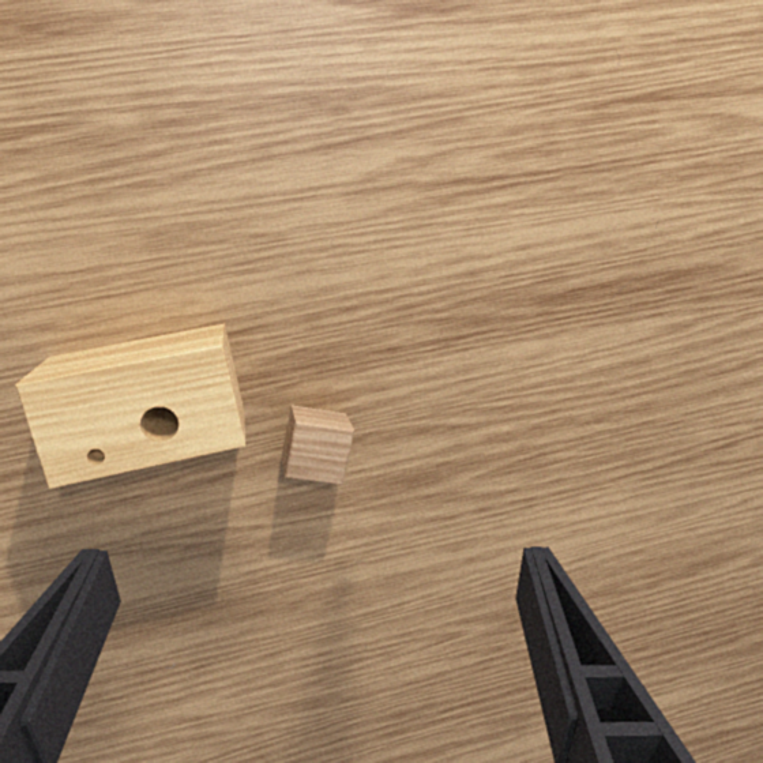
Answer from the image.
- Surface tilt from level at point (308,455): 0°
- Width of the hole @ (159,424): 1.4 cm
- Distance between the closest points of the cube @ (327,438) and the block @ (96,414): 2.0 cm
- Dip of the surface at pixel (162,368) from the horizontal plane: 0°
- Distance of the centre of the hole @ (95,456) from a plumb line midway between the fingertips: 6.9 cm
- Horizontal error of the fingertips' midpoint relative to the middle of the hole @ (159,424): 4.4 cm
